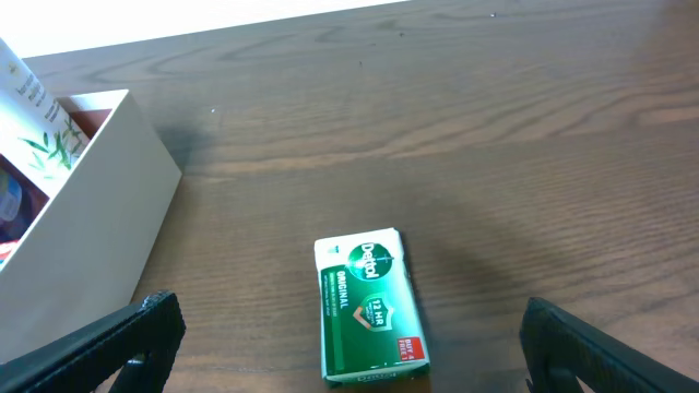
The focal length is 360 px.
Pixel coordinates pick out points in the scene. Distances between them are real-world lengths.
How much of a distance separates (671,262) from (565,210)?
0.217 ft

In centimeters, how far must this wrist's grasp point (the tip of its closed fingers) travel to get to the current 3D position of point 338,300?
11.0

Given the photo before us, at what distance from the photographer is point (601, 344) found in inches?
2.65

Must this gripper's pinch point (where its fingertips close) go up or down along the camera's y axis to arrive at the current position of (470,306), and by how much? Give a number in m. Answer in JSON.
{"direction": "down", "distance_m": 0.035}

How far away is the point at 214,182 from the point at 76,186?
0.119m

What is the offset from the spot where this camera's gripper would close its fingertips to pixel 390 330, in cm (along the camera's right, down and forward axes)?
(2.4, 3.7, 9.4)

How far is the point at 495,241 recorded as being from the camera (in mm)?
248

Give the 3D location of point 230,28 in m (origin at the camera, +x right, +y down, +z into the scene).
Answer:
(-0.178, -0.256, 0.543)

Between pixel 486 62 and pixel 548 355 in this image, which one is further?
pixel 486 62

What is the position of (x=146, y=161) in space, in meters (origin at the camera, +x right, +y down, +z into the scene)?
(-0.158, -0.027, 0.280)

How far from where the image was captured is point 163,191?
299 millimetres

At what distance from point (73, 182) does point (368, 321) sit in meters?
0.188

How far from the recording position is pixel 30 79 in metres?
0.234

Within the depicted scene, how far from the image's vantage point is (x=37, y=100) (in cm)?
23.6

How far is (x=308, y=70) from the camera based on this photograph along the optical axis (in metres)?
0.434

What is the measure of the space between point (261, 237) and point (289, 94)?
0.643ft

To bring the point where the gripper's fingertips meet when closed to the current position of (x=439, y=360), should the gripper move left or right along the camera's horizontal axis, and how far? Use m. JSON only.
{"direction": "right", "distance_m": 0.053}

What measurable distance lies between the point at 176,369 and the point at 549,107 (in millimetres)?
375

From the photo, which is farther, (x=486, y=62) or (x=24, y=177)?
(x=486, y=62)

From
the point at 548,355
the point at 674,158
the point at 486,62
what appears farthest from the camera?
the point at 486,62

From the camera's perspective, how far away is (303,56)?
1.506 feet

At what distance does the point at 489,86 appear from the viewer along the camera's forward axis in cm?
37.0

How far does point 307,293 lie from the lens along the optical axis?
0.238 m

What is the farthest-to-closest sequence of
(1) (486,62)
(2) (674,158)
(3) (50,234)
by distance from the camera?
(1) (486,62) > (2) (674,158) > (3) (50,234)

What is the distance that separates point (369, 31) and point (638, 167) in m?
0.353

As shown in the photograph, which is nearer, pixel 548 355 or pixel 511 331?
pixel 548 355

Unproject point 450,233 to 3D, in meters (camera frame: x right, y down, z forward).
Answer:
(0.075, 0.028, 0.257)
